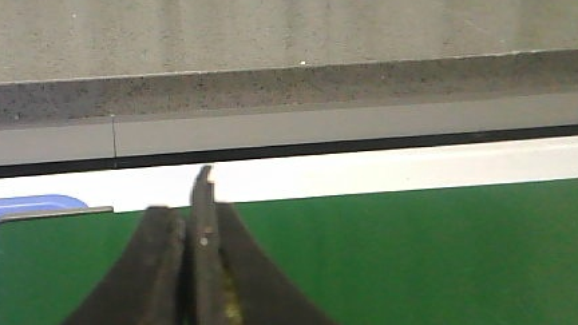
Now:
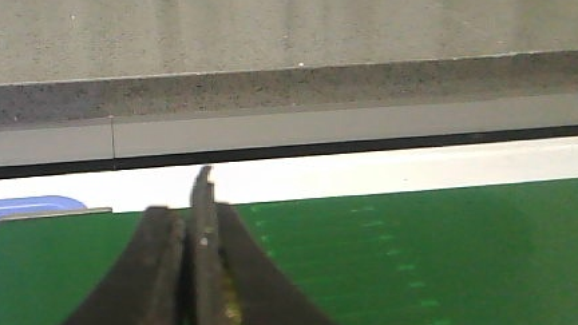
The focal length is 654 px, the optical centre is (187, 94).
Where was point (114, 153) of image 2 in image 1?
[115, 152]
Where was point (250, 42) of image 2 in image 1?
[251, 41]
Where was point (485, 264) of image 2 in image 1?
[486, 264]
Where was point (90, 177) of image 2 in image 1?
[90, 176]
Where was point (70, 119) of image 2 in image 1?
[70, 118]
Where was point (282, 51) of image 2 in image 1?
[284, 49]
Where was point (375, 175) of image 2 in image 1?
[376, 175]
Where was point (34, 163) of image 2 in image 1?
[34, 162]
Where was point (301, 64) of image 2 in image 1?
[303, 63]
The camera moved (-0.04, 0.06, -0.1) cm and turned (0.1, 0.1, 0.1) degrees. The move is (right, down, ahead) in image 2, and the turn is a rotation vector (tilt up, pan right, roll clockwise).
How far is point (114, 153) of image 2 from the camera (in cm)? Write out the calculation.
Match in image 1: (115, 152)
Lens distortion: small
Corrected for the turn = (115, 152) rotated by (-0.1, -0.1, -0.1) degrees = (114, 153)
Parallax in x = 114 - 114 = 0 px, too small to triangulate
Depth by eye ≈ 62.0 cm
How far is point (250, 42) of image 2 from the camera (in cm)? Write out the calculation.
Match in image 1: (251, 41)
Lens distortion: small
Corrected for the turn = (251, 41) rotated by (-0.1, -0.1, -0.1) degrees = (250, 42)
Parallax in x = 250 - 250 = 0 px, too small to triangulate
Depth by eye ≈ 66.0 cm
